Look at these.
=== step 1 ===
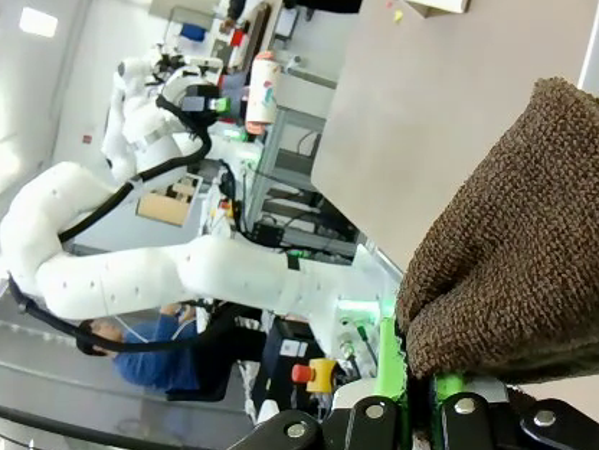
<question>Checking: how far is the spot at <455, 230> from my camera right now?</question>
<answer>approx. 11.4 centimeters</answer>
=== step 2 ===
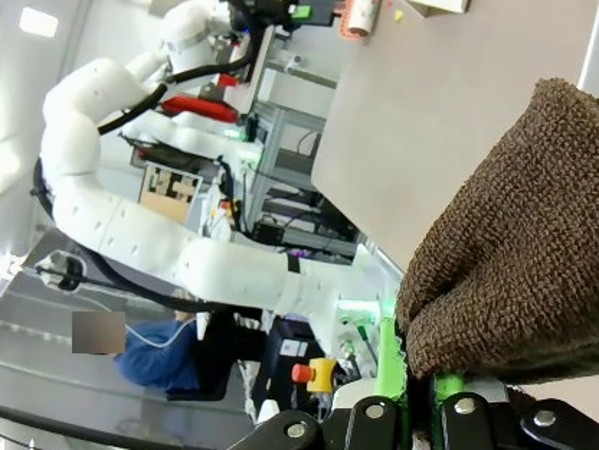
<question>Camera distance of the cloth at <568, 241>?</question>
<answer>approx. 9.9 centimeters</answer>
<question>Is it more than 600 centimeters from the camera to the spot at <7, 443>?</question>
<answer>no</answer>
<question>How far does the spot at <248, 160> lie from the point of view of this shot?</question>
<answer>approx. 233.2 centimeters</answer>
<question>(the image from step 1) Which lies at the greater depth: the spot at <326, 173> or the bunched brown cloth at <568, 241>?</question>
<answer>the spot at <326, 173></answer>
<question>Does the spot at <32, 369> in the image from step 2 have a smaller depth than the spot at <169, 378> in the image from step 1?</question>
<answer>no</answer>
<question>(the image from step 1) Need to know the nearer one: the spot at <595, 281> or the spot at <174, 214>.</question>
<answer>the spot at <595, 281></answer>
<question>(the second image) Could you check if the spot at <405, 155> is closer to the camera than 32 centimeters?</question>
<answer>no</answer>
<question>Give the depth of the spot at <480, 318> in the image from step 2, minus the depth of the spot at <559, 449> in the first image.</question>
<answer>2.5 centimeters</answer>
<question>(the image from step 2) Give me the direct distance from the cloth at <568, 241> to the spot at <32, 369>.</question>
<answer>approx. 416.2 centimeters</answer>
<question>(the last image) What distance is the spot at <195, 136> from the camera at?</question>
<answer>approx. 231.6 centimeters</answer>
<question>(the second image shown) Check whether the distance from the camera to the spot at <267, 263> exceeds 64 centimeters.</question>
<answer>yes</answer>
